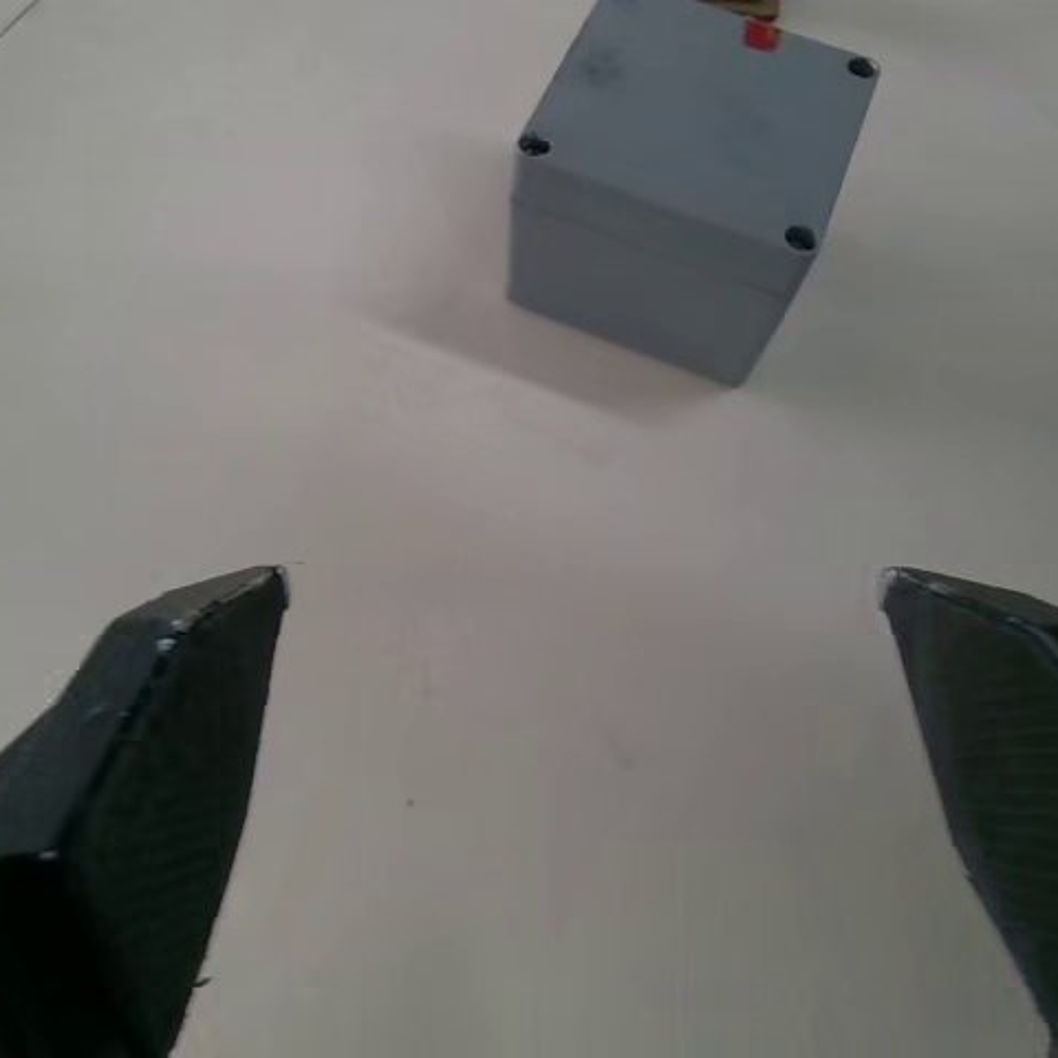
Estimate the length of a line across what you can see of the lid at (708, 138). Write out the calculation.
Real size ≈ 7.6 cm
Edges: (550, 84), (840, 184)
Size in pixels = √((840 − 550)² + (184 − 84)²) = 307 px
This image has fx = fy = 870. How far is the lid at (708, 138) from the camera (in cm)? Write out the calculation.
Distance from the camera = focal length × real size / size in pixels = 870 × 7.6 / 307 = 21.5 cm
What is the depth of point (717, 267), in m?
0.212
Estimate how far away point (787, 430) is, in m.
0.243
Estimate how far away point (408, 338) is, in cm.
24.9
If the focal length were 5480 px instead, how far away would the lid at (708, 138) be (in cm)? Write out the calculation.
Distance from the camera = focal length × real size / size in pixels = 5480 × 7.6 / 307 = 135.7 cm
